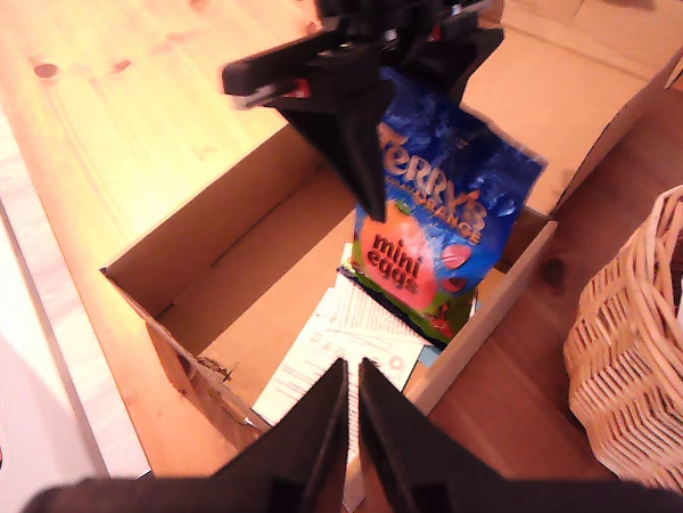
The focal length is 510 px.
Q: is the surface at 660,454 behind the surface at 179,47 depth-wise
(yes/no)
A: no
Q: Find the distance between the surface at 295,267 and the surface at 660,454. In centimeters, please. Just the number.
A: 25.0
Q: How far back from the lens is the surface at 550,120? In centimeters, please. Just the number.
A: 44.9
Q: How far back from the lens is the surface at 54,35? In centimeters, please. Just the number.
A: 58.7
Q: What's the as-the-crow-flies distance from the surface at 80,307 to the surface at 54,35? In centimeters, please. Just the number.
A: 37.4
